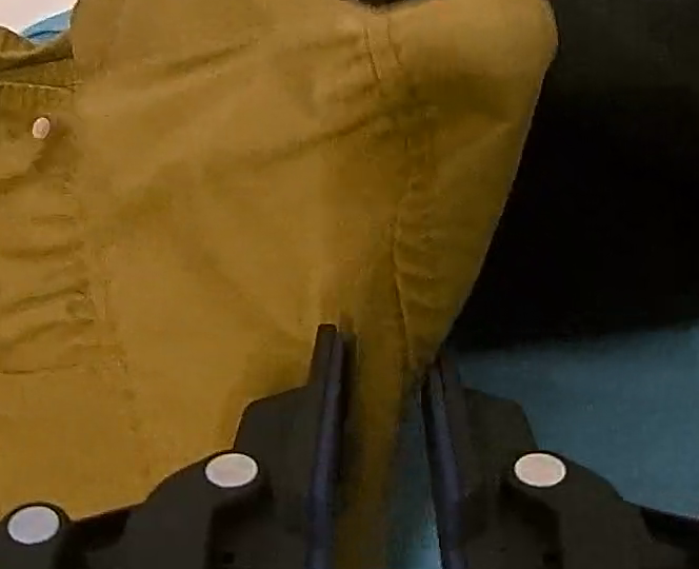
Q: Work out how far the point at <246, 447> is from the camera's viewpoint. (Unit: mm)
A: 90 mm
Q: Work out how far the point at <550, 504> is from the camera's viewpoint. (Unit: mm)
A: 74 mm
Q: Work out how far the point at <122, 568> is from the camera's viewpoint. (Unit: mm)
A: 71 mm
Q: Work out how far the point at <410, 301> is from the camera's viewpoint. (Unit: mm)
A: 118 mm
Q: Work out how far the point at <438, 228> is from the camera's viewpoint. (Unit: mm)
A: 117 mm
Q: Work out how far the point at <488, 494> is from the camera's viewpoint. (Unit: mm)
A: 80 mm
